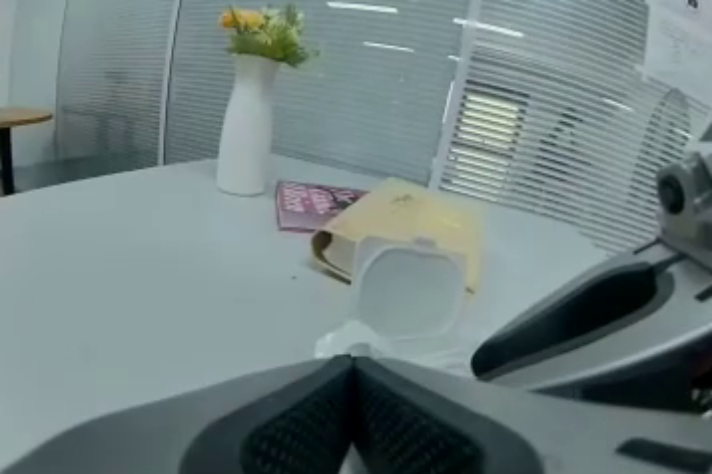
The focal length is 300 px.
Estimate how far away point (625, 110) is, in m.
0.68
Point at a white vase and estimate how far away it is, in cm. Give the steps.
Pixel: (246, 122)
Edge pixels: (224, 124), (272, 127)
Apparent span = sqrt((272 - 224)^2 + (127 - 124)^2) = 48 px
Physical span ≈ 8.1 cm
Distance from the camera = focal length * physical span / apparent span = 300 * 8.1 / 48 = 50.6 cm
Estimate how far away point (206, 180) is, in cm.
55.4
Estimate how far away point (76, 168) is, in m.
1.42
